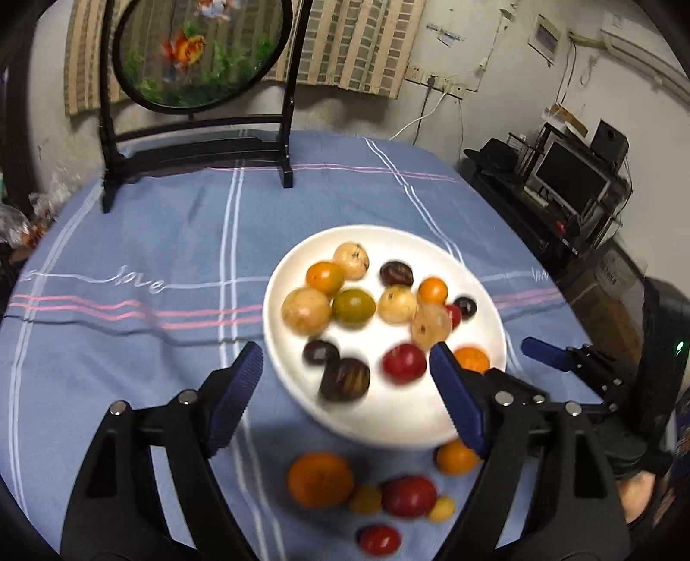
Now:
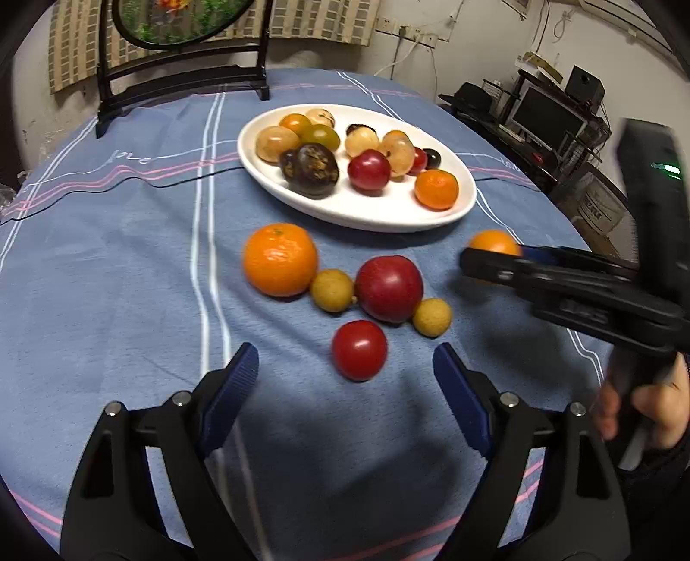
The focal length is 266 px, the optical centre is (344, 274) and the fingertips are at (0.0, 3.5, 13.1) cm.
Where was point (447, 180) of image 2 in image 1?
[480, 363]
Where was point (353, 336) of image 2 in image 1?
[376, 536]
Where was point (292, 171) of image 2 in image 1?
[323, 373]
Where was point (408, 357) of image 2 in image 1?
[419, 543]
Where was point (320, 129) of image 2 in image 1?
[354, 295]
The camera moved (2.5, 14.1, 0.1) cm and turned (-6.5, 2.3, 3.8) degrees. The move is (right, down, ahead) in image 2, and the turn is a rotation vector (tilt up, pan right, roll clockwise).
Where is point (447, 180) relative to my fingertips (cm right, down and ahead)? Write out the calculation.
Same point in image 1: (480, 363)
Lens distortion: too large to triangulate
Estimated depth: about 22.6 cm
Right of the camera: about 9.7 cm
Down from the camera: about -8.9 cm
Offset = (right, down, depth) - fingertips = (9.7, -8.9, 22.6) - (0.0, 3.5, 13.1) = (9.7, -12.4, 9.5) cm
Between the fingers? no
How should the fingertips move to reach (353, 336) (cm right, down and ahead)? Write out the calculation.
Same point in image 1: (376, 536)
Lens distortion: too large to triangulate
Estimated depth: about 13.2 cm
Right of the camera = (x - centre x) * depth / focal length = (353 - 344) * 13.2 / 266 = 0.4 cm
Down from the camera = (y - centre y) * depth / focal length = (336 - 274) * 13.2 / 266 = 3.1 cm
Offset = (right, down, depth) - fingertips = (0.4, 3.1, 13.2) - (0.0, 3.5, 13.1) = (0.4, -0.4, 0.1) cm
Between the fingers? yes
